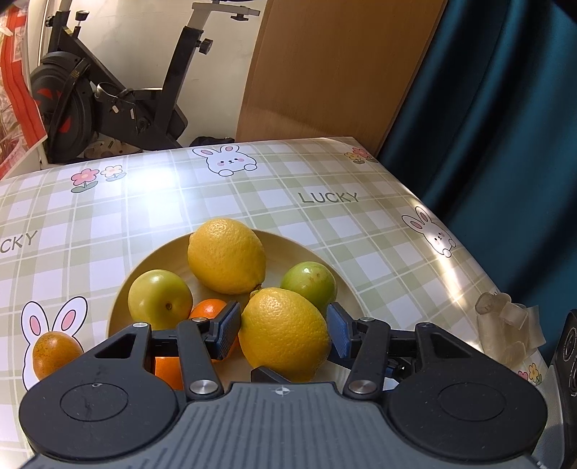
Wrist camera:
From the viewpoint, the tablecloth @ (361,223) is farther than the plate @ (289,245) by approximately 88 mm.
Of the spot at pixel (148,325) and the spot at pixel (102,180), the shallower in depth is the spot at pixel (148,325).
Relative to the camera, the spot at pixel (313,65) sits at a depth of 418 mm.
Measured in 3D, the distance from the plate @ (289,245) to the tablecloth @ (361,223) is 130 mm.
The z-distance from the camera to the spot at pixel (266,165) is 363 mm.
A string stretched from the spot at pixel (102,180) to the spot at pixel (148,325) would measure 271 mm.
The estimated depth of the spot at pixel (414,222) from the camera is 361 mm.
